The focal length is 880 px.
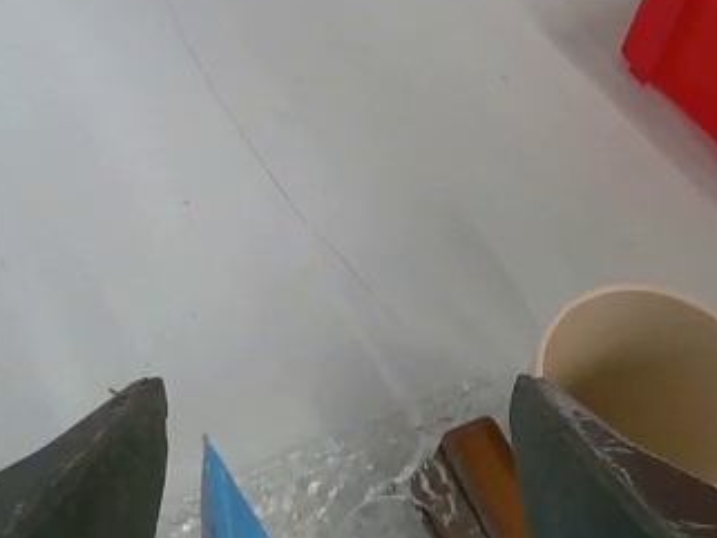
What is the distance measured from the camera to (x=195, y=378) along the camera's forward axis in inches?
15.42

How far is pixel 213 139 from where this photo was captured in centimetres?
47.4

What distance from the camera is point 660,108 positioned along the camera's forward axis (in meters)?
0.512

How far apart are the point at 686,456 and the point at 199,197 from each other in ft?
0.868

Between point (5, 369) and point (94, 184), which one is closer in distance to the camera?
point (5, 369)

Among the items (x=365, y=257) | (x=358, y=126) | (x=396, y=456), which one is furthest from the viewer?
(x=358, y=126)

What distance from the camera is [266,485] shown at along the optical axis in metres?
0.364

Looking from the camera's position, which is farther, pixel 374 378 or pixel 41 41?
pixel 41 41

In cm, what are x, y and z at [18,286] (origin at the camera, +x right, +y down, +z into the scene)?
(-16.1, 0.9, 41.2)

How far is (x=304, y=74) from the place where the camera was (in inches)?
19.98

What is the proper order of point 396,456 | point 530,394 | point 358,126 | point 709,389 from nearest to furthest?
point 530,394, point 709,389, point 396,456, point 358,126

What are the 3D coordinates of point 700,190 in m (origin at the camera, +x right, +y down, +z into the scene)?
(0.186, -0.042, 0.477)

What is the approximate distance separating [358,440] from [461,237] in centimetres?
12.6

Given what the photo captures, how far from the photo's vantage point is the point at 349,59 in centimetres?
51.7

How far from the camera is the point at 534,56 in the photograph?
530 millimetres

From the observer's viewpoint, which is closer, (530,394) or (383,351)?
(530,394)

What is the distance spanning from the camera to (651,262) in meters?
0.448

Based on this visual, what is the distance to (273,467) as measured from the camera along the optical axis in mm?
369

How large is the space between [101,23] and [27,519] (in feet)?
1.566

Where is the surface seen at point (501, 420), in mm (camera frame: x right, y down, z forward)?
(64, 68, 390)

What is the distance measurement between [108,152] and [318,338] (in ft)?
0.517

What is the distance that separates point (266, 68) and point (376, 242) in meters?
0.137

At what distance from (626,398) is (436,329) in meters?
0.103
